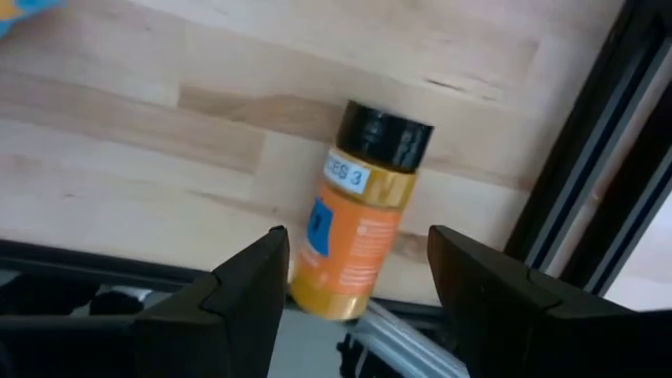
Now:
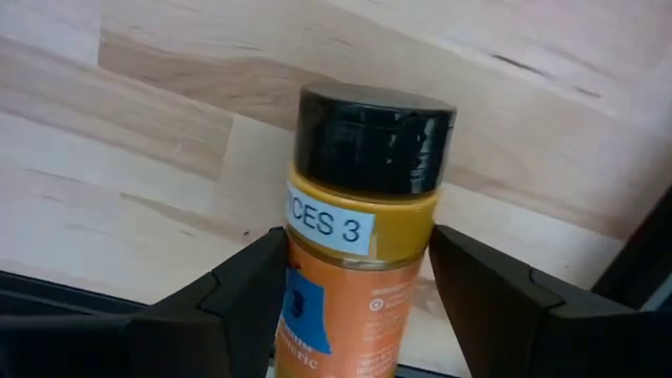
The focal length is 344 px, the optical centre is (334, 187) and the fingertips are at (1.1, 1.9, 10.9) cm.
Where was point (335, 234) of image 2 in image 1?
[347, 178]
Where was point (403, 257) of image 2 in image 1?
[388, 205]
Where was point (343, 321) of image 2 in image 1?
[339, 237]
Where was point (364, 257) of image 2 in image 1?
[360, 196]
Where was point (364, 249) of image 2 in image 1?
[361, 190]
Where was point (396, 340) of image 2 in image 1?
[374, 266]
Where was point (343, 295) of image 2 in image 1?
[343, 219]
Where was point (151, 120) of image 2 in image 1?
[209, 138]
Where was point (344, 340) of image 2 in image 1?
[337, 250]
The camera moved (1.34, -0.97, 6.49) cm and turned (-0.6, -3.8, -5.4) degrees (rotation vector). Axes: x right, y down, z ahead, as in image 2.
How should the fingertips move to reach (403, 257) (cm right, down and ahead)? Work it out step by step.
Match in image 1: (388, 205)
Lens distortion: small
Without the rotation = (388, 205) rotated by (0.6, 3.8, 5.4) degrees = (410, 208)
Shift in y = 208 − 257 = -49 px
Pixels from centre = 208 − 187 = 21 px
Depth = (focal length × move down − pixels from centre × move ahead) / shift = (344 × (-0.97) − 21 × 6.49) / (-49) = (-333.68 − 136.29) / (-49) = -469.97 / (-49) = 9.6 cm
Right of the camera = (x − centre x) × depth / focal length = (403 − 334) × 9.6 / 344 = 1.9 cm
Down from the camera = (y − centre y) × depth / focal length = (257 − 187) × 9.6 / 344 = 2.0 cm
From the fingertips = (right, down, depth) − fingertips = (1.9, 2.0, 9.6) − (1.1, 1.9, 10.9) = (0.8, 0.1, -1.3) cm
Is that point where the fingertips would close? yes
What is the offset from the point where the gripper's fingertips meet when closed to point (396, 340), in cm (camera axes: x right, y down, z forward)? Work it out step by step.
Match in image 1: (374, 266)
Lens distortion: small
Without the rotation = (374, 266) rotated by (0.6, 3.8, 5.4) degrees = (390, 267)
Shift in y = 267 − 340 = -73 px
Pixels from centre = 267 − 187 = 80 px
Depth = (focal length × move down − pixels from centre × move ahead) / shift = (344 × (-0.97) − 80 × 6.49) / (-73) = (-333.68 − 519.2) / (-73) = -852.88 / (-73) = 11.7 cm
Right of the camera = (x − centre x) × depth / focal length = (396 − 334) × 11.7 / 344 = 2.1 cm
Down from the camera = (y − centre y) × depth / focal length = (340 − 187) × 11.7 / 344 = 5.2 cm
From the fingertips = (right, down, depth) − fingertips = (2.1, 5.2, 11.7) − (1.1, 1.9, 10.9) = (1.0, 3.3, 0.8) cm
Is that point where the fingertips would close? no
